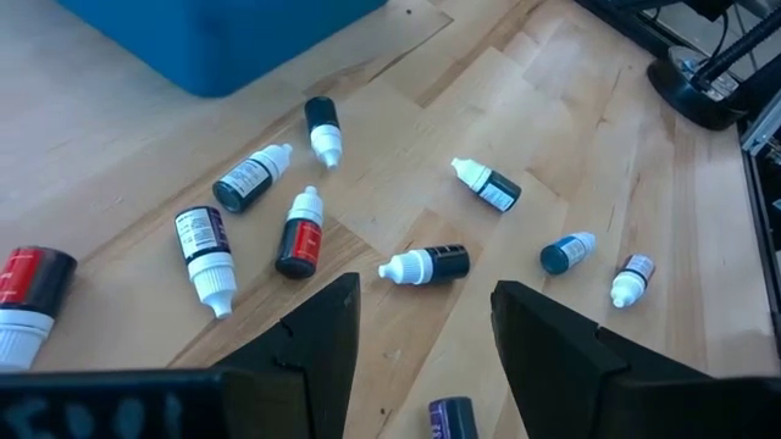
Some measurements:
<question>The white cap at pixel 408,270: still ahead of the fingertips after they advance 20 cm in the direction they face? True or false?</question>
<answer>false</answer>
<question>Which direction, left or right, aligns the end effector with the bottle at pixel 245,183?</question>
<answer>left</answer>
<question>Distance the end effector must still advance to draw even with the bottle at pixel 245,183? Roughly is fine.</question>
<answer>9 cm</answer>
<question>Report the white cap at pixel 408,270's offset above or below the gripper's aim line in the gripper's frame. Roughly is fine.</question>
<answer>down: 4 cm</answer>
